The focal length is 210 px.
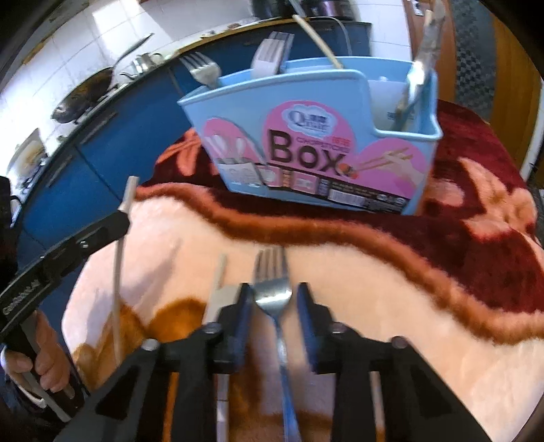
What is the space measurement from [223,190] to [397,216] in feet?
0.556

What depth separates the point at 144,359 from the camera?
0.055 metres

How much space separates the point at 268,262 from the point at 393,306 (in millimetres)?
87

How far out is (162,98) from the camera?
0.491 meters

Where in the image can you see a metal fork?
(272, 289)

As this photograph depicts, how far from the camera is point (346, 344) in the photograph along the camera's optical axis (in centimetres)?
6.8

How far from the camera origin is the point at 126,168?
55.0cm

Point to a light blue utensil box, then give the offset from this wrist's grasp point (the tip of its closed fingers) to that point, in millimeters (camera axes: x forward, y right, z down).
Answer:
[315,143], offset (-10, 26, -94)

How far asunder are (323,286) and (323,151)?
3.35 inches

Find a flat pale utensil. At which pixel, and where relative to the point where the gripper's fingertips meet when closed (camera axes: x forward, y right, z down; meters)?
(220, 299), offset (0.005, -0.036, 0.007)

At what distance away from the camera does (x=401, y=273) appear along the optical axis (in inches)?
4.48

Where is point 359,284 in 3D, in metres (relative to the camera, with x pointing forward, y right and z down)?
(0.119, 0.053, 0.030)

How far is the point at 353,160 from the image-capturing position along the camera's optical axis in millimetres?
119

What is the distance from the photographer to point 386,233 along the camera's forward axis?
0.435 ft

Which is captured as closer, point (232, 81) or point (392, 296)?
point (392, 296)

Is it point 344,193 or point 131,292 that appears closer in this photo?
point 344,193

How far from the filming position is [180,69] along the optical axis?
0.462m

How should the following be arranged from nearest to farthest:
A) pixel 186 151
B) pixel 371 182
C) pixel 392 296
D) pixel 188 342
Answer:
pixel 188 342 → pixel 392 296 → pixel 371 182 → pixel 186 151

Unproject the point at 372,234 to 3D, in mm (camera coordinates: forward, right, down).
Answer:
(135, 70, -1)

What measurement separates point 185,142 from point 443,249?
39.8 cm
